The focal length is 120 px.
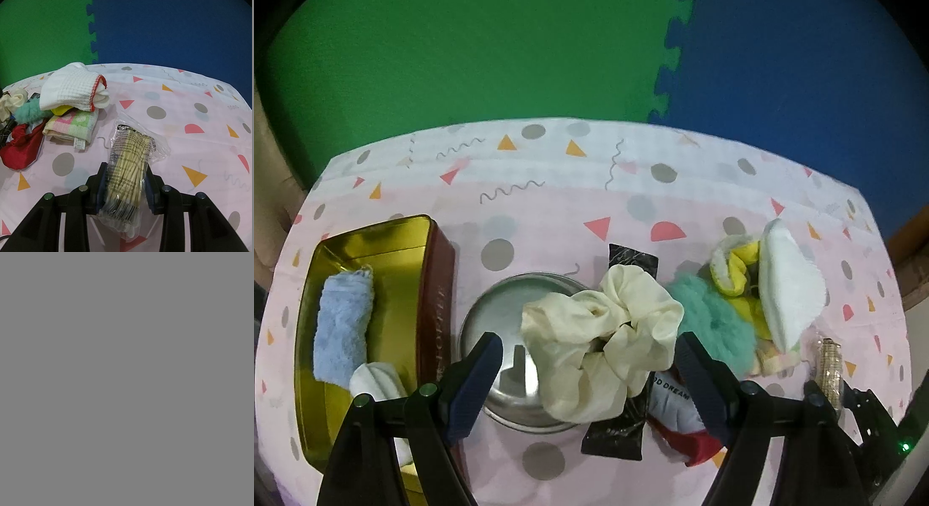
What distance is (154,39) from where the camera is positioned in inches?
11.47

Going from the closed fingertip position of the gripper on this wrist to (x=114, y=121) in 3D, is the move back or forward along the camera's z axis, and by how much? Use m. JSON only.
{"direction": "forward", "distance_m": 0.045}

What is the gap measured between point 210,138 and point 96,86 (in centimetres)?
17.5

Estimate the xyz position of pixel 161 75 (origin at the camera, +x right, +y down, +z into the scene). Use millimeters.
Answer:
(95, -135, 290)

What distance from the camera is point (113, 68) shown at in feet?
1.041

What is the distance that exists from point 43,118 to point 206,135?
0.819ft

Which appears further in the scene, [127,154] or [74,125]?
[74,125]

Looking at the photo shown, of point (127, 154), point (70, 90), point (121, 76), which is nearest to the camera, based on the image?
point (127, 154)

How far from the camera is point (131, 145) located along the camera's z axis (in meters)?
0.108

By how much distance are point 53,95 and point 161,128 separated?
0.147 metres

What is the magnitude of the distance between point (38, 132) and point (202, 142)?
23.8 cm

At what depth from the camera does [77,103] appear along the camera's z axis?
133mm

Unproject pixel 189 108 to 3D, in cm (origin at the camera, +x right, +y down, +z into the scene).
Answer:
(11.7, -3.5, 19.7)

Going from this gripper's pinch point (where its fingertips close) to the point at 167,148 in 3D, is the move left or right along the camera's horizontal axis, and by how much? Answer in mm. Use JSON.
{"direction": "right", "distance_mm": 53}

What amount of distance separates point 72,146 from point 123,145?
0.248ft

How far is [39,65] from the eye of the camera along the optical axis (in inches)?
14.42

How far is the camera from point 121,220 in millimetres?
69

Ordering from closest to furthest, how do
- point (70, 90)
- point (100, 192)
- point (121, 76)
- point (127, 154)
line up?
point (100, 192) → point (127, 154) → point (70, 90) → point (121, 76)

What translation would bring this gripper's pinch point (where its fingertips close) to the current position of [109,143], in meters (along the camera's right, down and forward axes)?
(-0.019, -0.023, 0.018)

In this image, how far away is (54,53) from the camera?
1.113 feet

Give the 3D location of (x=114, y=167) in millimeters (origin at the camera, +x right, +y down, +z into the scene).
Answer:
(-10, 35, 96)

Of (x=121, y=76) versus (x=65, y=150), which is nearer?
(x=65, y=150)

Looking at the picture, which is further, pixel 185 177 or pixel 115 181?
pixel 185 177

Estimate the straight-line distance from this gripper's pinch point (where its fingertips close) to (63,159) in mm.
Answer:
76

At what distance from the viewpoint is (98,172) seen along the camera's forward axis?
0.092 metres

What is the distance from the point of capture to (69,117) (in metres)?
0.144

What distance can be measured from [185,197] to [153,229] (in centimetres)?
4.8
